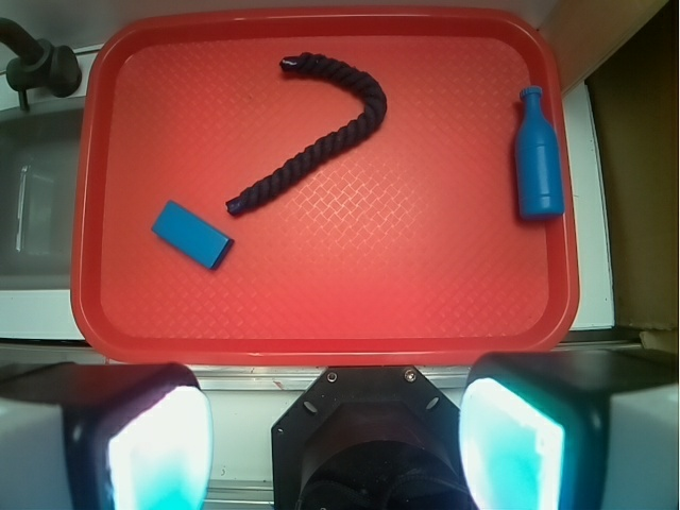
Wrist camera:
If the arm slides the blue bottle toy to the right in the image, does that move it toward or away from the grey faucet? -> Away from.
Suppose the blue bottle toy gets carried past the grey faucet to its far side. Would it go right or left across the image? -> Left.
